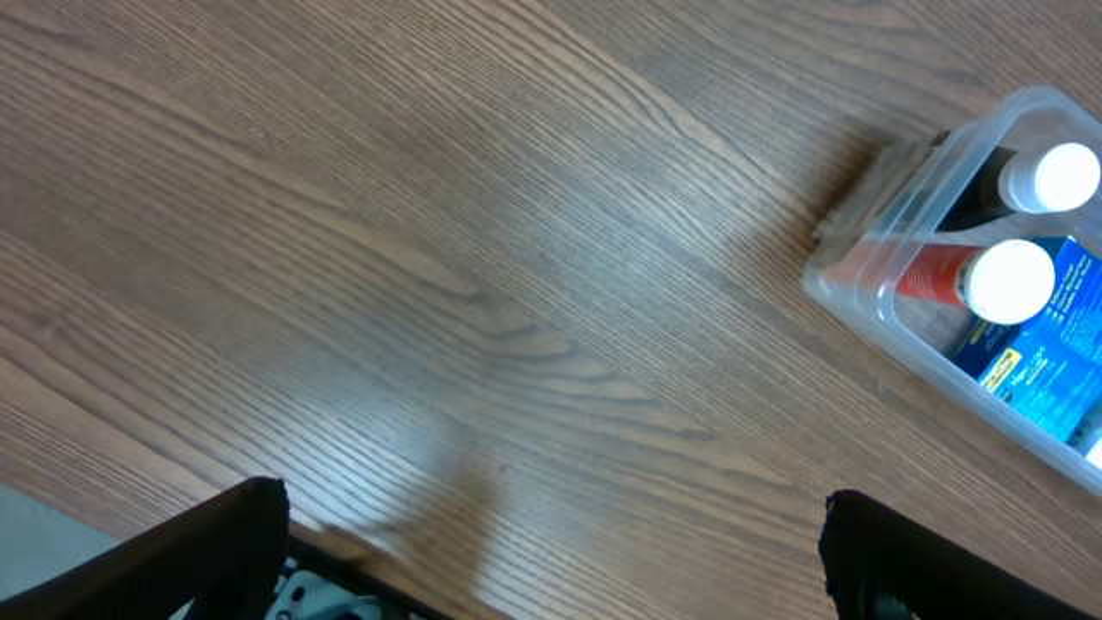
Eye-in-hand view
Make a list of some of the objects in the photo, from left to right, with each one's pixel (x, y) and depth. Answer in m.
clear plastic container: [861, 255]; 0.294 m
red bottle with white cap: [1011, 281]; 0.224 m
blue box: [1047, 367]; 0.344 m
black bottle with white cap: [1064, 176]; 0.243 m

